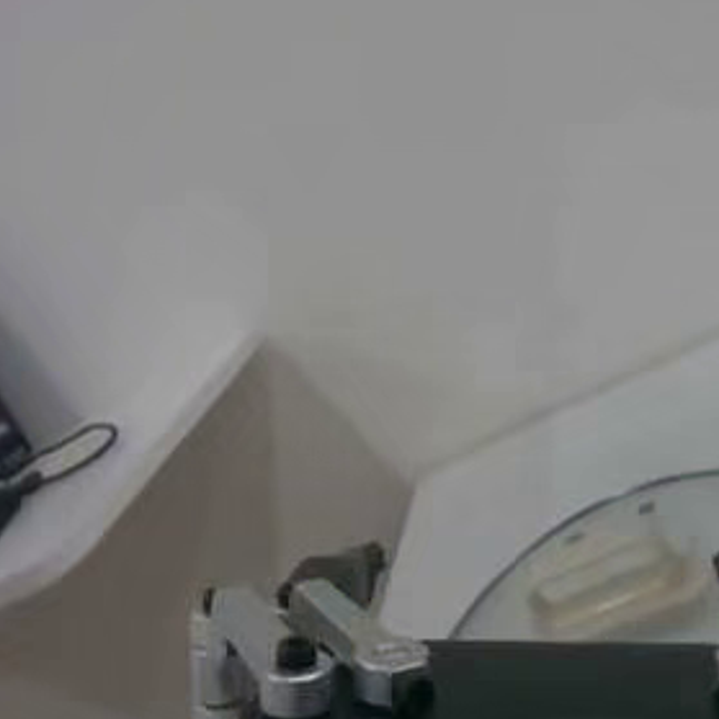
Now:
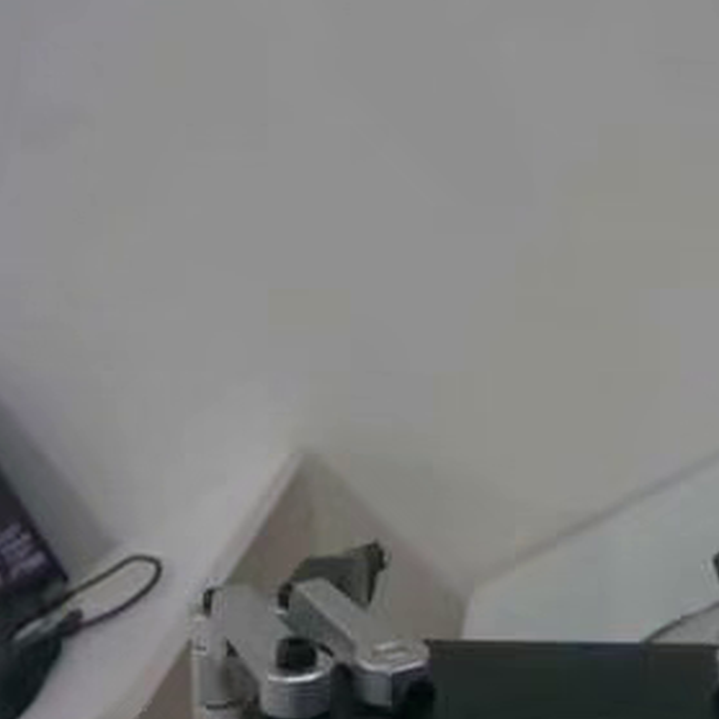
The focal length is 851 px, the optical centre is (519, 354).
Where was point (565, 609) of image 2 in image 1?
[503, 494]
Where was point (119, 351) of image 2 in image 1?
[83, 230]
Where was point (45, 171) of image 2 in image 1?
[10, 44]
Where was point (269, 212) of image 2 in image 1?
[233, 98]
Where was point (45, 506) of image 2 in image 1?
[9, 379]
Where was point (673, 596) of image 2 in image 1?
[602, 482]
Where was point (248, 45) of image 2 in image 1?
out of view
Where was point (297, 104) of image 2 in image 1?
out of view
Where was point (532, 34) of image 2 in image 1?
out of view
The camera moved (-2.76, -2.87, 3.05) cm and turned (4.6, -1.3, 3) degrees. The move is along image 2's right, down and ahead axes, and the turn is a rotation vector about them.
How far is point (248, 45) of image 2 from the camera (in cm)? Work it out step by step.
In image 1: out of view, so can't triangulate
Estimated depth ≈ 66.1 cm
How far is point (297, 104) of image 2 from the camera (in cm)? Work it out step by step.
In image 1: out of view, so can't triangulate
Estimated depth ≈ 67.4 cm
